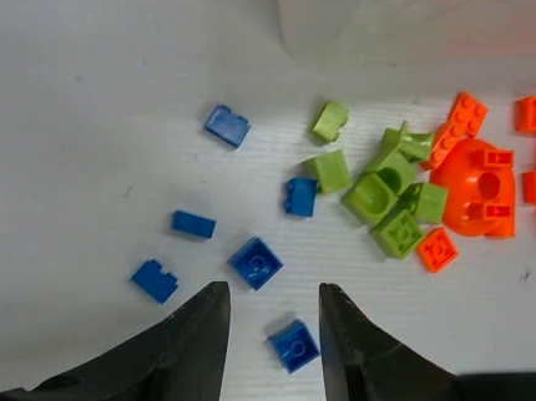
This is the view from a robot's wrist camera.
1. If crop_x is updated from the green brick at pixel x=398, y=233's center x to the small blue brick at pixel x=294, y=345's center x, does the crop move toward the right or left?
left
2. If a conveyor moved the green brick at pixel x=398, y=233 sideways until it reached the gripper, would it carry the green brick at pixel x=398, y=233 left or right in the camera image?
left
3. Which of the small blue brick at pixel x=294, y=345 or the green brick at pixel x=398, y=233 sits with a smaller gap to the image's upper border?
the green brick
